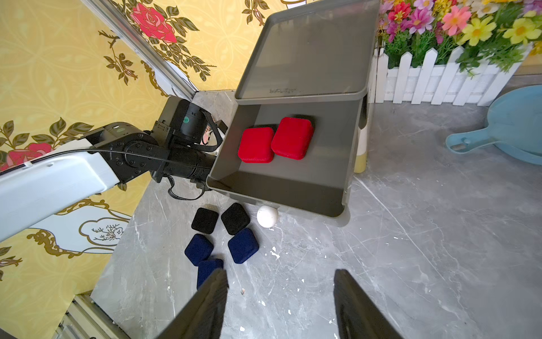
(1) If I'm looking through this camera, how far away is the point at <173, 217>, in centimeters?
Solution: ~55.3 cm.
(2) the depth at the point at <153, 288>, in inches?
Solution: ~19.0 in.
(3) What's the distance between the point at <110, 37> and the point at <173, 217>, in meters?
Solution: ~0.539 m.
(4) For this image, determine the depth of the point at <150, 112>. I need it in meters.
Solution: ~0.695 m.
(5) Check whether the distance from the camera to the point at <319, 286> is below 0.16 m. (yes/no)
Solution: No.
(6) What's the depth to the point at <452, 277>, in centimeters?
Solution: ~29.1 cm.
